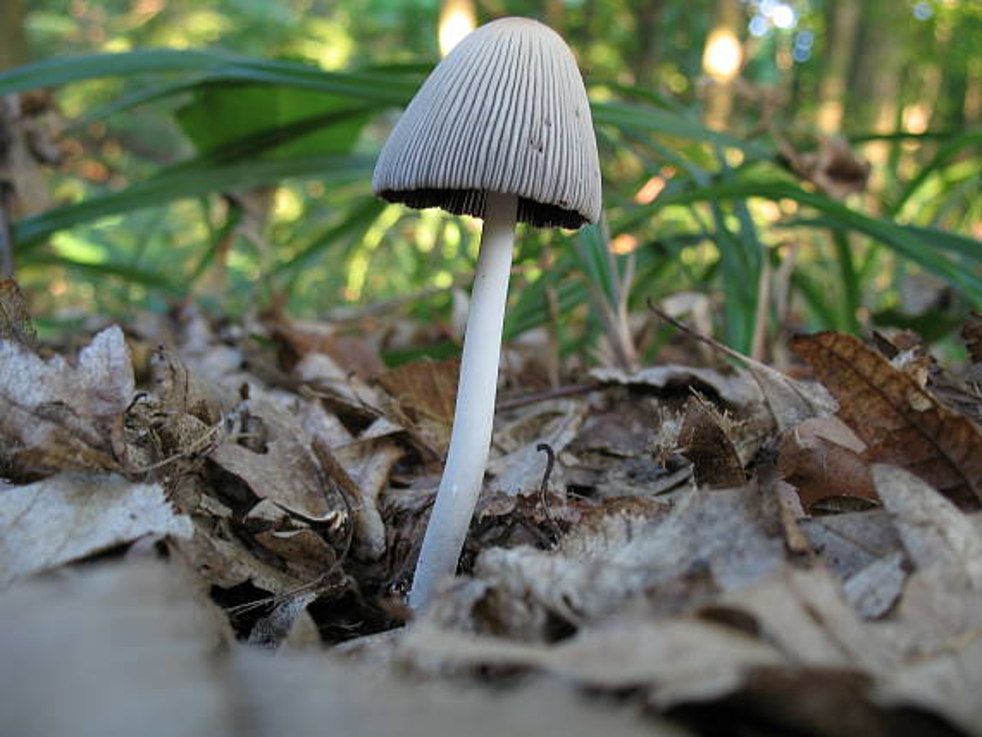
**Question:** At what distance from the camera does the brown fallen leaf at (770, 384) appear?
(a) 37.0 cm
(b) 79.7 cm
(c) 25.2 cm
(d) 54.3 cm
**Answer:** c

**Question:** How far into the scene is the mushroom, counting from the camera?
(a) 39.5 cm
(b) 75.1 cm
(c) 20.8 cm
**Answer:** c

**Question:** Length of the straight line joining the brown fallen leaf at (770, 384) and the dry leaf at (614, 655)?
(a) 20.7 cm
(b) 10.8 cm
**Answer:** b

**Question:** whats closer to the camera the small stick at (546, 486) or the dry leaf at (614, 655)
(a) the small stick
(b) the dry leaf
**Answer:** b

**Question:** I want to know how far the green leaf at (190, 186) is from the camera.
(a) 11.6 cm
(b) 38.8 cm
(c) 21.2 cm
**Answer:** b

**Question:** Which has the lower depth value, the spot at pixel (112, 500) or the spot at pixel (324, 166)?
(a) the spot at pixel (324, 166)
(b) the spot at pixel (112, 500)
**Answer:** b

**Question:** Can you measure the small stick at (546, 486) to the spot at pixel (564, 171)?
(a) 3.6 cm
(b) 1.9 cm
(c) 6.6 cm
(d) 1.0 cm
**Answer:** c

